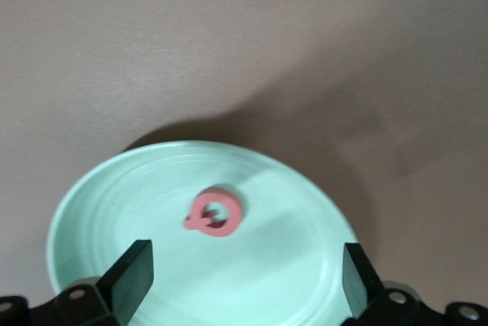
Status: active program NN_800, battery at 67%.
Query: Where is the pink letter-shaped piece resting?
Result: On the mint green plate.
Query: In the wrist camera image, what side-to-side and up-down translation aligns the tool tip with the mint green plate at pixel (100, 208)? Report lengths in cm. Roughly is fine. Answer in a sentence.
Result: Jog 10 cm left and 1 cm up.
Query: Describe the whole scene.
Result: A round mint green plate lies on a plain greyish-brown surface, with a small pink piece shaped like a letter Q on it. Two black gripper fingers reach in from the lower left and lower right. A soft shadow falls across the surface behind the plate.
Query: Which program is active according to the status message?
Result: The active program is NN_800.
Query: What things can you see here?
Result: A round mint green plate, a small pink letter-shaped piece, a plain greyish-brown surface and two black gripper fingers.
